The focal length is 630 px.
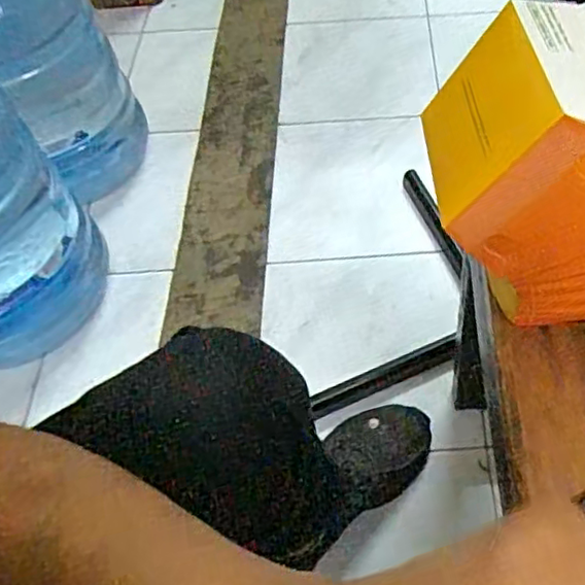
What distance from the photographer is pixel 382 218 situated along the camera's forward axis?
39.99 inches

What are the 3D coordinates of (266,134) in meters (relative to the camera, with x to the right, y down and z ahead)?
(-0.043, -0.295, 1.175)

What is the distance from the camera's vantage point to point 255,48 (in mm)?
1291

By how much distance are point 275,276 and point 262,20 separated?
66.7 centimetres

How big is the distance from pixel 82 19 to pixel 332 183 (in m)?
0.447

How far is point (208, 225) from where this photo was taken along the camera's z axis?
1.072 metres

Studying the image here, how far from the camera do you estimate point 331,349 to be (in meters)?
0.892

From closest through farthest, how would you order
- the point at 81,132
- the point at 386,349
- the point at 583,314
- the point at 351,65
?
the point at 583,314
the point at 386,349
the point at 81,132
the point at 351,65

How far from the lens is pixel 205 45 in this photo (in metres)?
1.340

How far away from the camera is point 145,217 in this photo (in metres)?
1.094

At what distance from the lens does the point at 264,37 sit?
4.301 feet

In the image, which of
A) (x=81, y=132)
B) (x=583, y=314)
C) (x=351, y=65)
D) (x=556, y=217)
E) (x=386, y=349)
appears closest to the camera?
(x=556, y=217)

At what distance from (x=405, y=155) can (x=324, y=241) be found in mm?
224

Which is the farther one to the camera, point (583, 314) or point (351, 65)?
point (351, 65)

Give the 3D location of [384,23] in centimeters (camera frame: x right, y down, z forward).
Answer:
(20.3, -59.6, 132.7)

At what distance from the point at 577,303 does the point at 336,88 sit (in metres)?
0.976

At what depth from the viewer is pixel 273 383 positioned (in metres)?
0.414

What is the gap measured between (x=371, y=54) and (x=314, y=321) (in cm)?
67.4

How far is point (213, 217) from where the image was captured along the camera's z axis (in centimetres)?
107.6

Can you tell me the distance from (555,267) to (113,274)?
82.6cm

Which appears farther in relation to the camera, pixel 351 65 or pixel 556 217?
pixel 351 65

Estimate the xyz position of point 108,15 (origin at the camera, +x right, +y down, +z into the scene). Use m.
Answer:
(-0.377, -0.586, 1.368)

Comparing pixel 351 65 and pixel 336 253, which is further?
pixel 351 65
